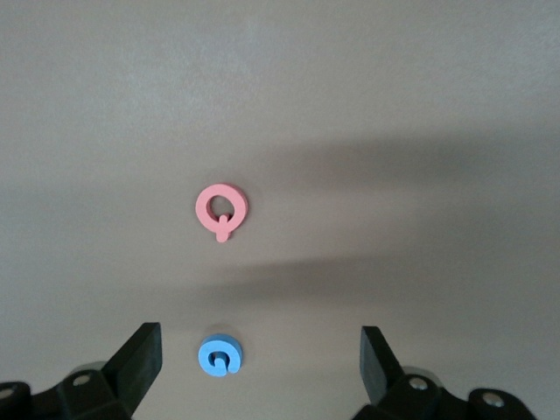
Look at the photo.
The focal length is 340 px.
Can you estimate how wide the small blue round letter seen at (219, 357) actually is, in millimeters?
Around 33 millimeters
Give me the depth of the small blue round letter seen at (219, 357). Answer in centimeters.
Around 25.2 centimeters
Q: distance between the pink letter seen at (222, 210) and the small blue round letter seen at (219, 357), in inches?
Around 4.4 inches
